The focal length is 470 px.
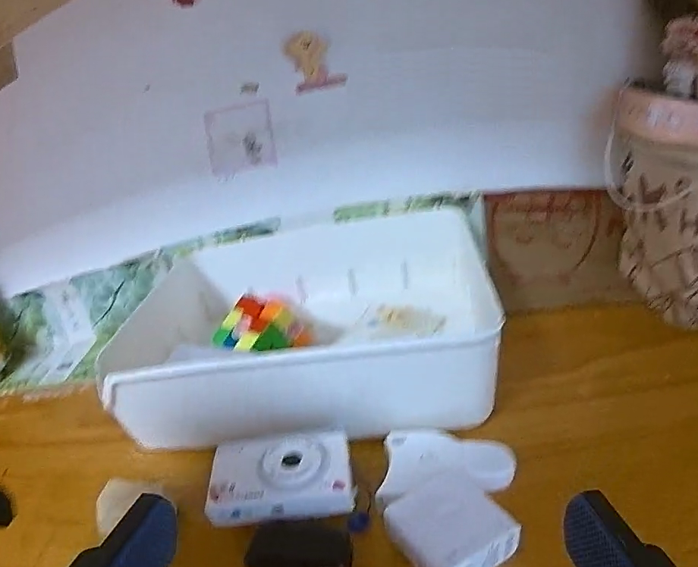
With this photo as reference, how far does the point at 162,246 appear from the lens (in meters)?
0.529

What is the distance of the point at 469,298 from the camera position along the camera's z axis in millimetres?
444

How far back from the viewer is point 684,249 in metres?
0.337

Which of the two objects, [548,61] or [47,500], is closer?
[47,500]

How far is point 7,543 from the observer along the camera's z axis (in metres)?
0.275

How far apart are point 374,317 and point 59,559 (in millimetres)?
340

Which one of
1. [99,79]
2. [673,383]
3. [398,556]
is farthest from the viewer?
[99,79]

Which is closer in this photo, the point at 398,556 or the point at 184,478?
the point at 398,556

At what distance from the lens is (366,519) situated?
0.843 feet

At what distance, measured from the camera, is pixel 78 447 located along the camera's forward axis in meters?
0.380

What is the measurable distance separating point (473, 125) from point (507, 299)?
0.600ft

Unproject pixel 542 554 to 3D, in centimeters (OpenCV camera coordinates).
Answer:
(10.7, 14.7, 21.1)

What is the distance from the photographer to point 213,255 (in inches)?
20.62

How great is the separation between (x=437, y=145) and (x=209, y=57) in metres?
0.254

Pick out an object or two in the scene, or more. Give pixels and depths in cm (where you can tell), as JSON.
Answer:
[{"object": "beige wooden wedge", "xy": [120, 501]}, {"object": "colourful puzzle cube", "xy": [262, 323], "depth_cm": 38.2}, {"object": "white bin", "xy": [306, 391], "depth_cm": 30.1}, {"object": "black plug adapter", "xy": [300, 556], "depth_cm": 21.8}, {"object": "white charger", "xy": [454, 539], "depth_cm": 20.4}]

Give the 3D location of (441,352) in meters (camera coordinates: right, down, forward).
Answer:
(0.056, 0.041, 0.277)

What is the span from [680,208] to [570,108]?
0.160m

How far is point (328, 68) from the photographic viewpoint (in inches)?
17.13
